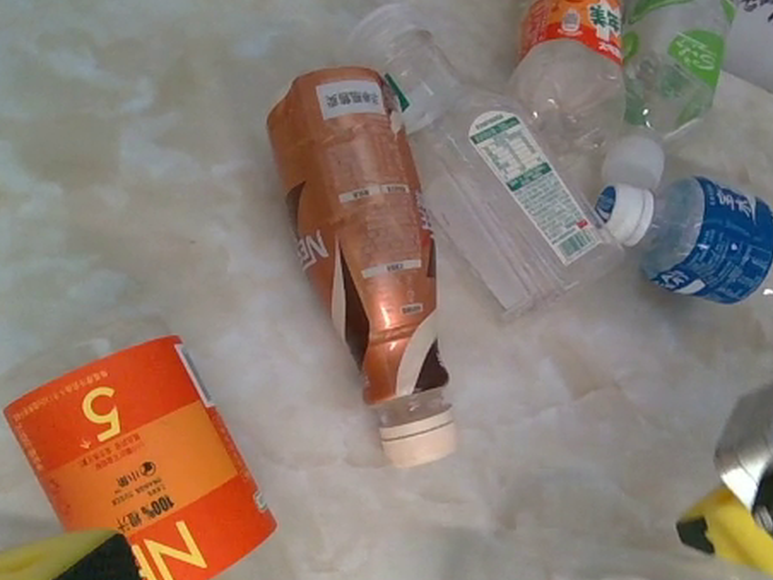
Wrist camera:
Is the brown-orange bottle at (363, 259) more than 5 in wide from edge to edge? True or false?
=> false
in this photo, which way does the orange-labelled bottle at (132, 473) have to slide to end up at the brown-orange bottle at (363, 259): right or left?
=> right
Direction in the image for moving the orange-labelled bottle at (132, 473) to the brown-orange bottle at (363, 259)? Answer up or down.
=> up
